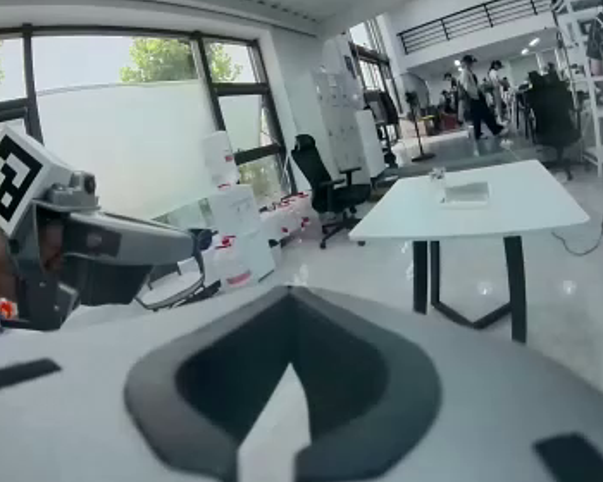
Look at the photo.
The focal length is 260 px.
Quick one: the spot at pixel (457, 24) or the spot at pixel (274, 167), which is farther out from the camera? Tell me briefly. The spot at pixel (457, 24), it's more distant.
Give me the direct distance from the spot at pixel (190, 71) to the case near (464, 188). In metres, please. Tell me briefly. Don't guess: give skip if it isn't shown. Looks like 2.77 metres.
